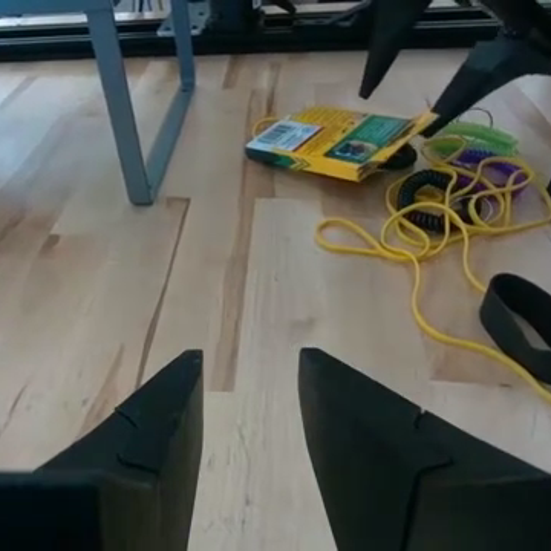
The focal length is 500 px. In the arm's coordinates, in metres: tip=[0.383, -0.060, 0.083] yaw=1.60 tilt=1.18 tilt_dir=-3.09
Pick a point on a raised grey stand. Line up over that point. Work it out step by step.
Raised grey stand: pixel (120, 107)
Spot straight below the gripper: (253, 538)
Error right in the image: about -0.063 m
Error up in the image: about 0.211 m
Image right, in the arm's axes = (cos(yaw), sin(yaw)) = (cos(1.60), sin(1.60)) = (-0.029, 1.000)
Image up, in the arm's axes = (-sin(yaw), cos(yaw)) = (-1.000, -0.029)
Move = error right * image right + error up * image up = -0.063 * (-0.029, 1.000) + 0.211 * (-1.000, -0.029) = (-0.209, -0.069) m
Target = tip + move = (0.383, -0.060) + (-0.209, -0.069) = (0.174, -0.129) m
Length of the move = sqrt((-0.209)^2 + (-0.069)^2) = 0.220 m
Already lined up (within 0.02 m)? 0.220 >= 0.02, so no
